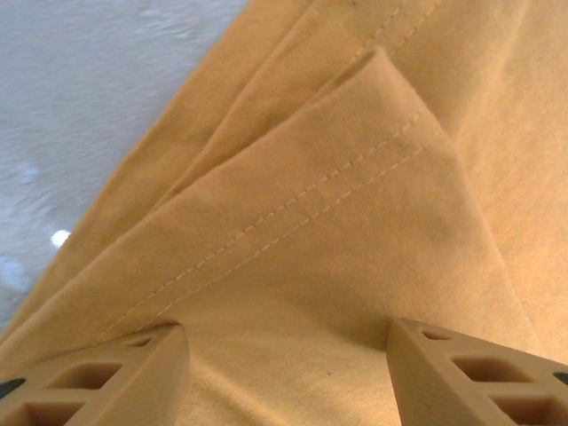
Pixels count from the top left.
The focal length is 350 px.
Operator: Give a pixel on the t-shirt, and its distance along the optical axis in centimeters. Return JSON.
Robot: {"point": [337, 222], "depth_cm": 8.8}
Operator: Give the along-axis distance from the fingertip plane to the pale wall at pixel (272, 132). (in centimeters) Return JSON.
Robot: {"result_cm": null}
